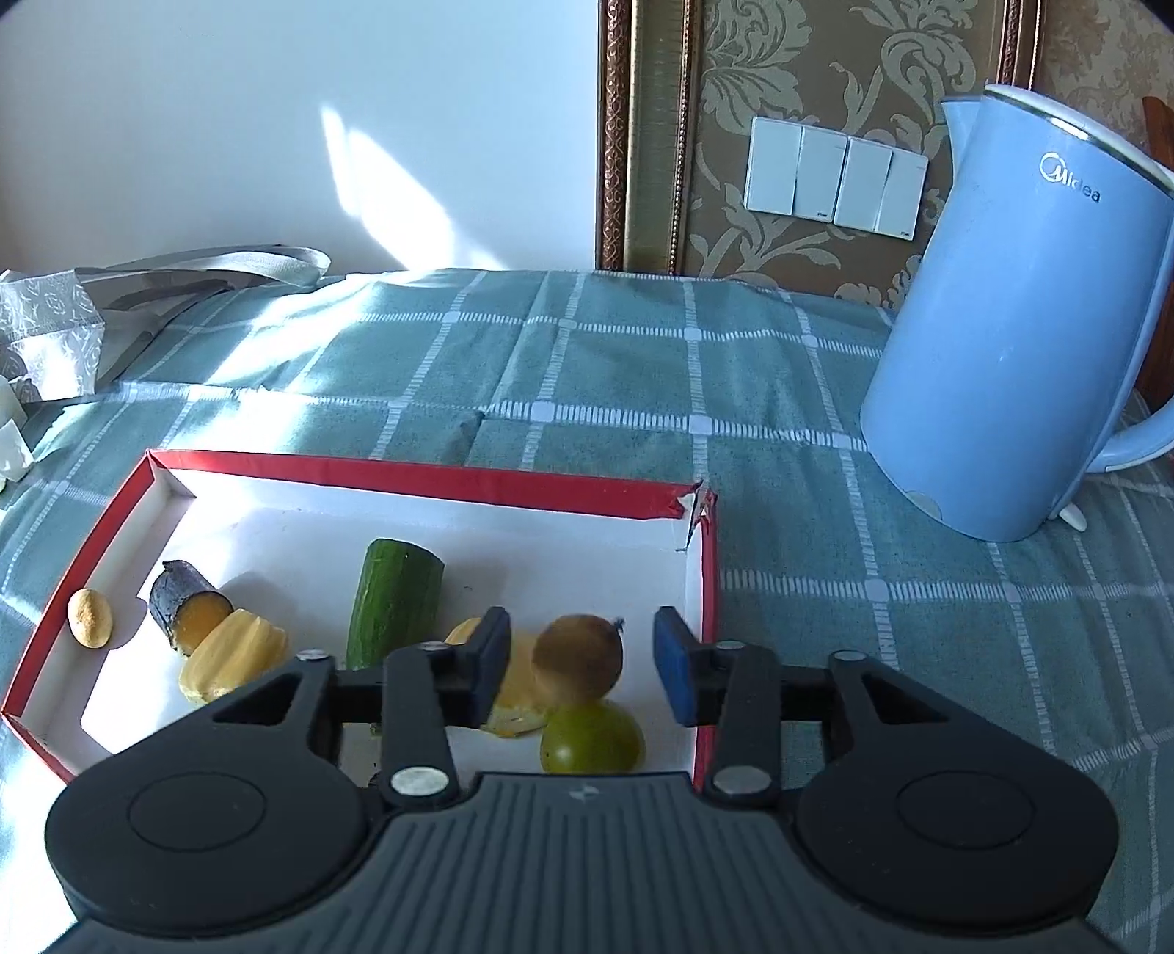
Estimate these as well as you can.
1. Quick one: depth of the small cucumber at <397, 601>, in centimeters? Just the number.
19.5
2. Is the brown kiwi at <577, 660> small enough across to fit a 1 cm opening? (yes/no)
No
